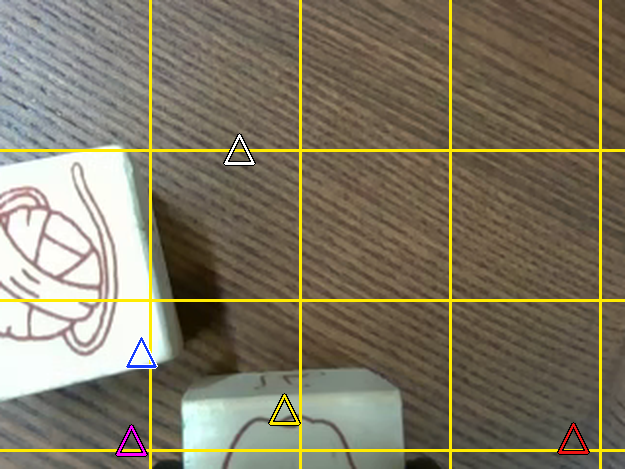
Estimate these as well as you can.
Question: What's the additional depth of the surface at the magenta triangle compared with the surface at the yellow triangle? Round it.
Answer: ~3 centimetres

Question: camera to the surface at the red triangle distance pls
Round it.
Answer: ~12 centimetres

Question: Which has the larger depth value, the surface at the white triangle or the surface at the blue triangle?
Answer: the surface at the white triangle

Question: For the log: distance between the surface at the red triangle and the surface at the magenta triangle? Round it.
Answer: ~8 centimetres

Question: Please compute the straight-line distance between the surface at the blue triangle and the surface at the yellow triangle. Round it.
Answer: ~2 centimetres

